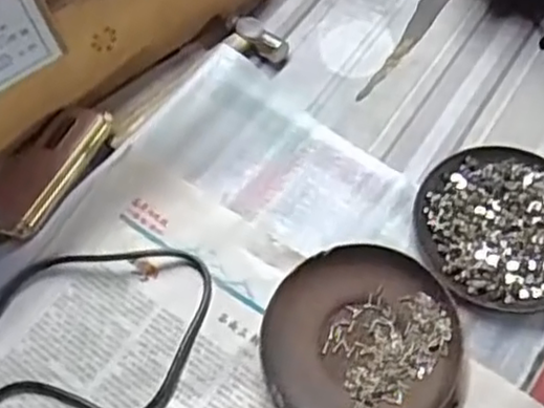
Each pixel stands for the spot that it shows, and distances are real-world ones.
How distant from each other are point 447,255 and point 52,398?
255 millimetres

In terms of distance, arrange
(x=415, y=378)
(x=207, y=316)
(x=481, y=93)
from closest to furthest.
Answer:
1. (x=415, y=378)
2. (x=207, y=316)
3. (x=481, y=93)

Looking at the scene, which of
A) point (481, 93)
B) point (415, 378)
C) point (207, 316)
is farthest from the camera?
point (481, 93)

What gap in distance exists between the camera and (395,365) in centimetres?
42.8

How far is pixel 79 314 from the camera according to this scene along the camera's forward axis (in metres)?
0.477

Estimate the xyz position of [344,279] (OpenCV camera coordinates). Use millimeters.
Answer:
(47, 47, 456)

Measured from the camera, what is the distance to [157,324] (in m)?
0.467

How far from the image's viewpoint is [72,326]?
0.474 metres

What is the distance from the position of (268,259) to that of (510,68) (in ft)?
0.790

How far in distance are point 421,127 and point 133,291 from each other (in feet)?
0.762

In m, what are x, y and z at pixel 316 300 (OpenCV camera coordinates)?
(0.028, 0.060, 0.453)

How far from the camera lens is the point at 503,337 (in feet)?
1.424

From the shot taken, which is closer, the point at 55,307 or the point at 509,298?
the point at 509,298

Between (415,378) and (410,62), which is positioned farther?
(410,62)

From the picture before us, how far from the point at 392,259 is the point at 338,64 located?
17.8 cm

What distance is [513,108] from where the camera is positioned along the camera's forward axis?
50.6 centimetres

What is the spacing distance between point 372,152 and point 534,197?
117mm

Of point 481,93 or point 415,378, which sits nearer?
point 415,378

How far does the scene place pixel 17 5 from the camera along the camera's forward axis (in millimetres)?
401

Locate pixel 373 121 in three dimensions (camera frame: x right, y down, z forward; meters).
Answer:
(0.076, -0.062, 0.521)

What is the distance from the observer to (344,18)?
0.570 m

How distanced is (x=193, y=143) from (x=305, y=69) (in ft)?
0.365

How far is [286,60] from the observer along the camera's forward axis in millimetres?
560
